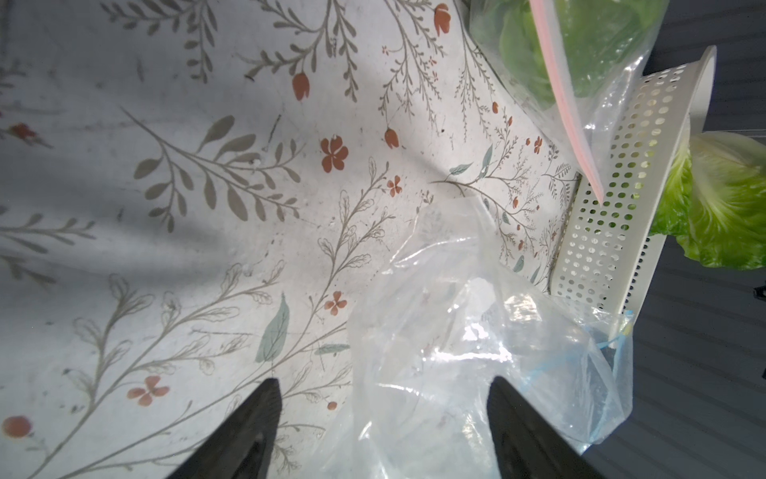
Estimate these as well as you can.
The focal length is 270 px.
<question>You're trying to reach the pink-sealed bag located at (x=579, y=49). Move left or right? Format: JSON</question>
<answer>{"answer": "right"}</answer>
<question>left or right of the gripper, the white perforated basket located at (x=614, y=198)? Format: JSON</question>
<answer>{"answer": "right"}</answer>
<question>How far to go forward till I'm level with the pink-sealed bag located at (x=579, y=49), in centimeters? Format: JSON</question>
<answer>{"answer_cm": 10.0}</answer>
